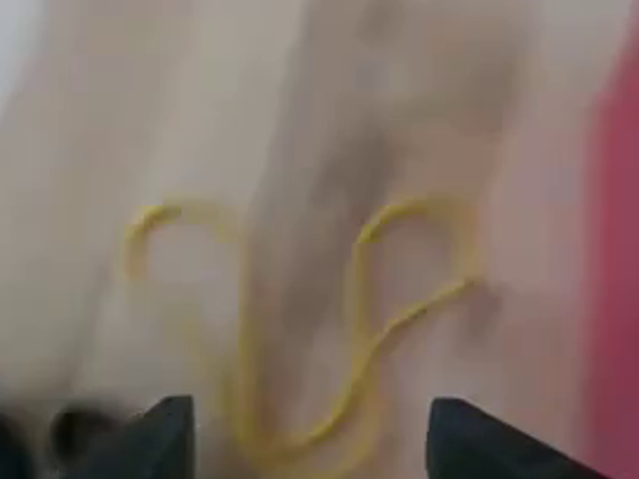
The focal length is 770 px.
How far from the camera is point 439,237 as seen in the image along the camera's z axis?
197 mm

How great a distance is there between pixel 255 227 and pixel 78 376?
60 mm

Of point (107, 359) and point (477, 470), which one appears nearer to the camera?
point (477, 470)

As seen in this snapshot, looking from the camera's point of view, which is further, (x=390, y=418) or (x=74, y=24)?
(x=74, y=24)

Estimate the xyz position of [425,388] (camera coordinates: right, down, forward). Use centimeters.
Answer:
(2.6, 3.7, 18.9)

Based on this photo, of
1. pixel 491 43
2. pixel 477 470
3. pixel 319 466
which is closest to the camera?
pixel 477 470

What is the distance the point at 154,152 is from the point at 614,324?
12.4cm

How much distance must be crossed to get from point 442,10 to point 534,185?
52 millimetres

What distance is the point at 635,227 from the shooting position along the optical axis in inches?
7.70

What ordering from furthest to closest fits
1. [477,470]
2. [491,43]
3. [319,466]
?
[491,43] → [319,466] → [477,470]

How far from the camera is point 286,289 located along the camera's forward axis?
0.20m

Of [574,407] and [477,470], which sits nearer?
[477,470]

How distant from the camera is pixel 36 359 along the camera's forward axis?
0.627 ft

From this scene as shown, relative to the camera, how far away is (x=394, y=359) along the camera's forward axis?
0.19 m

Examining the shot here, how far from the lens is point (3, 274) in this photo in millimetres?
196

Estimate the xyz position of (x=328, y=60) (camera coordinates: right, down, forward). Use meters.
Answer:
(0.002, -0.047, 0.207)

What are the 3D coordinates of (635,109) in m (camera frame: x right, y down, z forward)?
(0.078, -0.032, 0.201)

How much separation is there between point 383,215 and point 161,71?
0.234 feet

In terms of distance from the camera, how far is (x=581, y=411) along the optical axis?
187 millimetres

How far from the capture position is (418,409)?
188 millimetres

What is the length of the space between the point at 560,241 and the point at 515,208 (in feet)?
0.04

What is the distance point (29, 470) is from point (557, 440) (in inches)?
5.10

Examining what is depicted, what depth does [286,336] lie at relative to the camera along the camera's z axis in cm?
19.2
